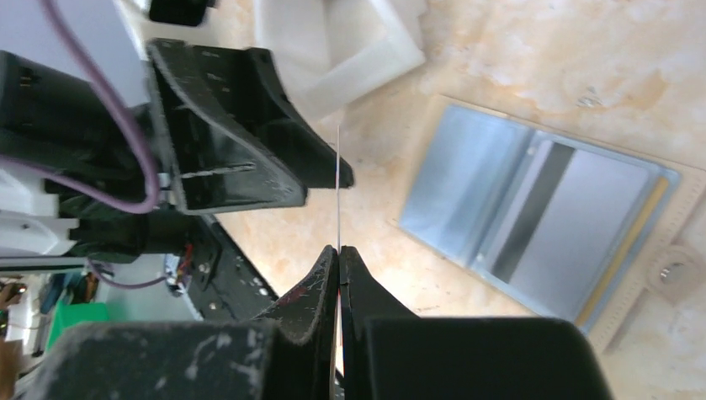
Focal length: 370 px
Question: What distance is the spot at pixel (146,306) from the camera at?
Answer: 61.2 cm

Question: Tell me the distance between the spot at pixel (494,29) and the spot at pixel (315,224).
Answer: 21.9 cm

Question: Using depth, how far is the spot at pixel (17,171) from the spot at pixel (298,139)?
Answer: 22.1 cm

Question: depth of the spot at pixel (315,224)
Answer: 35.1 cm

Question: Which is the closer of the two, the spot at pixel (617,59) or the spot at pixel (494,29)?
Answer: The spot at pixel (617,59)

